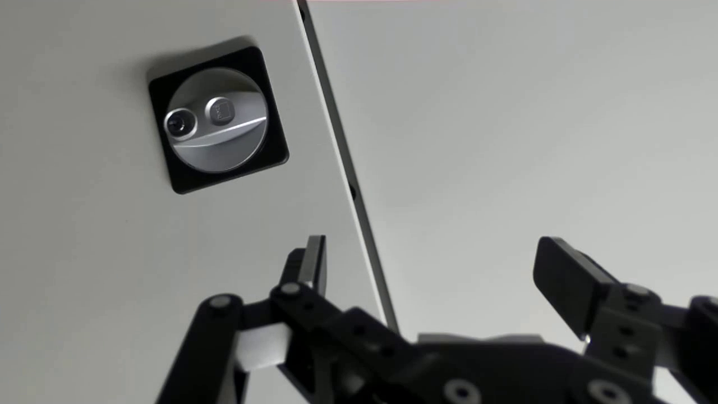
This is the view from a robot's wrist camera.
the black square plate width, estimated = 3.5 inches
